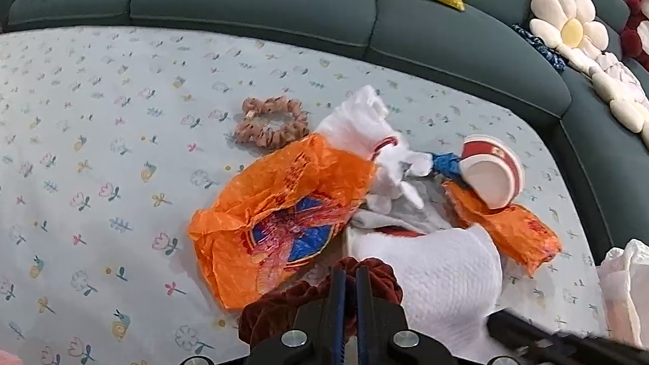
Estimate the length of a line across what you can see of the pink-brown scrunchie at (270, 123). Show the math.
Physical size ~ 7.1 cm
Edges: (236, 126), (308, 121)
Size in the image = sqrt((308 - 236)**2 + (126 - 121)**2) = 72 px
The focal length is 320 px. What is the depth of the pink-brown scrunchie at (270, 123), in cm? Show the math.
Depth = focal length * physical size / size in the image = 320 * 7.1 / 72 = 31.6 cm
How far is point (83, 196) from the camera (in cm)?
20.7
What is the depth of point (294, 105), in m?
0.32
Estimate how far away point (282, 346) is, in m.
0.07
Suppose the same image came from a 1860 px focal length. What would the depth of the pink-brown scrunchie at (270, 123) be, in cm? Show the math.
Depth = focal length * physical size / size in the image = 1860 * 7.1 / 72 = 183.4 cm
